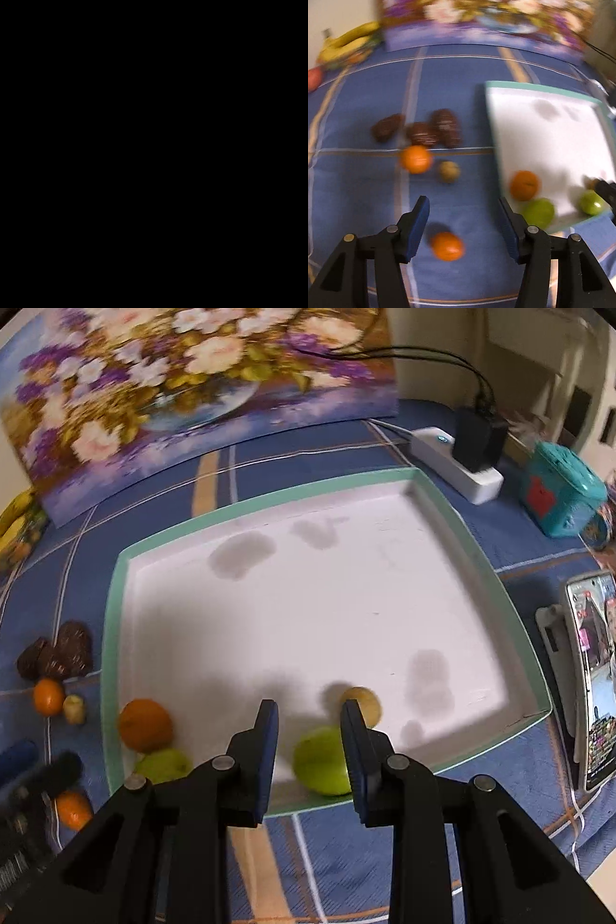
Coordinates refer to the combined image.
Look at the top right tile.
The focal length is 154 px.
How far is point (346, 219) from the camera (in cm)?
16.4
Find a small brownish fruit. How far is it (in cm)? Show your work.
Location: (449, 171)
Opposite edges: (448, 161), (450, 182)
Apparent size = sqrt((450 - 448)^2 + (182 - 161)^2) = 21 px
True size ≈ 2.7 cm
Distance = focal length * true size / apparent size = 154 * 2.7 / 21 = 19.8 cm
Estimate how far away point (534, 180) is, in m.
0.165
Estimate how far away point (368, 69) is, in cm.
27.4
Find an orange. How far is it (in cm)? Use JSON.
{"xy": [448, 246], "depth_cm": 14.2}
